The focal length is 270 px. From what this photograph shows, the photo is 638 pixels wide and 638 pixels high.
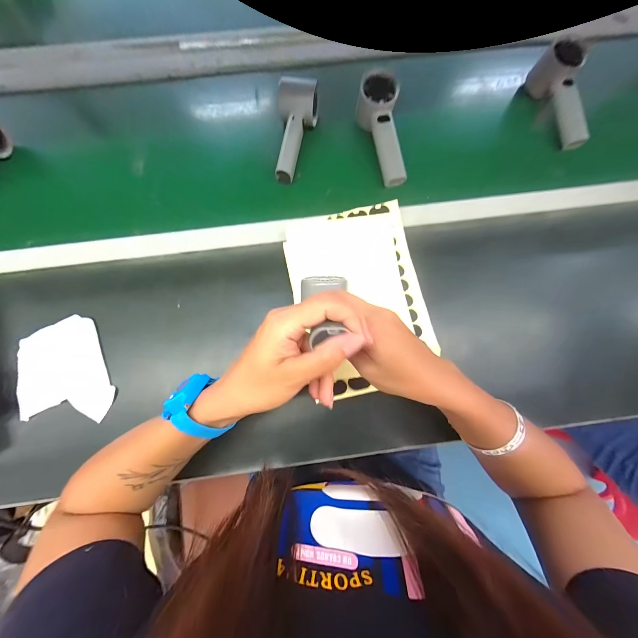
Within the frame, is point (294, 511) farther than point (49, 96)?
No

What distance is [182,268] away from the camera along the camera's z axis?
15.00 inches

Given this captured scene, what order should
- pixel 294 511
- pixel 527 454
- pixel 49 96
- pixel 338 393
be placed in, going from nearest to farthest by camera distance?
pixel 294 511 < pixel 527 454 < pixel 338 393 < pixel 49 96

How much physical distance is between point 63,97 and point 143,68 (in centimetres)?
13.8

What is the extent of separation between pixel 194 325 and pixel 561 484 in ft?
1.45

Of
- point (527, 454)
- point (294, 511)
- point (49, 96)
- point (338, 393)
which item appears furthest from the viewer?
point (49, 96)

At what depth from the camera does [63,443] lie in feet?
1.31

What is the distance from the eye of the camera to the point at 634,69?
33.44 inches

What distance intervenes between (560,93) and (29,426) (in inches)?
36.40

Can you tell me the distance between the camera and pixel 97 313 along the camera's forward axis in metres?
0.37

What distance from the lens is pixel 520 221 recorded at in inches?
16.00

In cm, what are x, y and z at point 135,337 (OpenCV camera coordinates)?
(-25.4, 2.6, 37.2)

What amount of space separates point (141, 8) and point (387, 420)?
3.569ft

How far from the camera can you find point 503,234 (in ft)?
1.43

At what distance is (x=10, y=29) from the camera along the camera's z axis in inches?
32.84

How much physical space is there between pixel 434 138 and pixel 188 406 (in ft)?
2.47

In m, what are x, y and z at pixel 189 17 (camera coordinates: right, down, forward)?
(-0.345, -0.803, 0.717)

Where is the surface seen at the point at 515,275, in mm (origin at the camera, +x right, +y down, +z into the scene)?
(377, -84, 517)

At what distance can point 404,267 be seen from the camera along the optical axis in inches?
14.95

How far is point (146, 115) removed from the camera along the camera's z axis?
0.43 metres

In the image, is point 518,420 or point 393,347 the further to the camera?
point 518,420

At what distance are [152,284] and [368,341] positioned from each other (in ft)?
1.06

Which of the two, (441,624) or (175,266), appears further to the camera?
(175,266)
